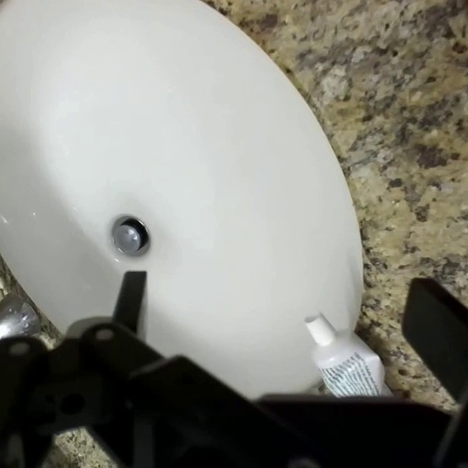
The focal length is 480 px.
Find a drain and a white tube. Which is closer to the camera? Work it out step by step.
Drain: pixel (130, 236), depth ≈ 43.6 cm
White tube: pixel (350, 366), depth ≈ 33.9 cm
Depths: 33.9 < 43.6
Answer: white tube
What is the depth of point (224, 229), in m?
0.389
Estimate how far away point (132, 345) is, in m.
0.111
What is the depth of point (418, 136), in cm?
29.5
